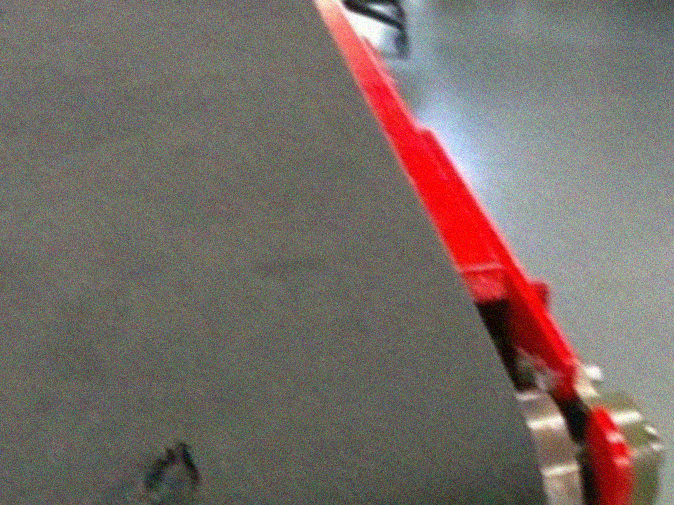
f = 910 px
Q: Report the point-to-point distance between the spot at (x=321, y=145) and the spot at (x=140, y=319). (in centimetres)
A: 26.2 cm
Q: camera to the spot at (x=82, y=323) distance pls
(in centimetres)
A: 53.8 cm
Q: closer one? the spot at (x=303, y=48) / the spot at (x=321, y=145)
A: the spot at (x=321, y=145)
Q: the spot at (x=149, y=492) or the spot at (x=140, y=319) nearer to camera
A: the spot at (x=149, y=492)
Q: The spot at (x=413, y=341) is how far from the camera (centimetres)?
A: 49.8 cm
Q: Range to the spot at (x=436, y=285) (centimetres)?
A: 54.6 cm
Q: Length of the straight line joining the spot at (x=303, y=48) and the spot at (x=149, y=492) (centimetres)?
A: 91.0 cm
